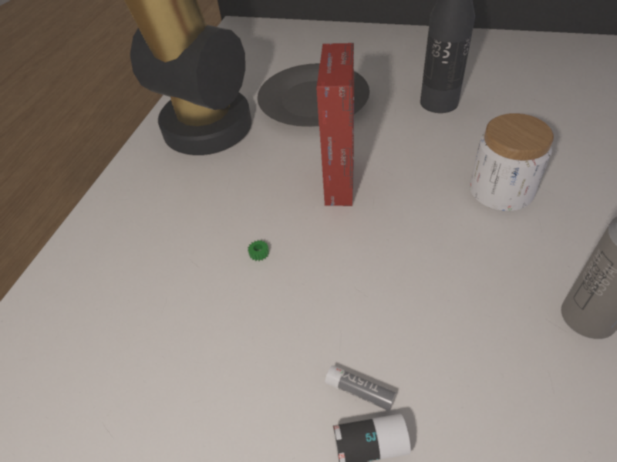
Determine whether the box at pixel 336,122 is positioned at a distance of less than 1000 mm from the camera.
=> Yes.
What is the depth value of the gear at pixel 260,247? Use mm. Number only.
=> 584
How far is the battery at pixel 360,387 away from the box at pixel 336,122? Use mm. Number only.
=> 278
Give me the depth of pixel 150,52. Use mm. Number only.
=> 637
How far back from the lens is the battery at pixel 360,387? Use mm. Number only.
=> 446
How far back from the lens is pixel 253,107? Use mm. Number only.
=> 790
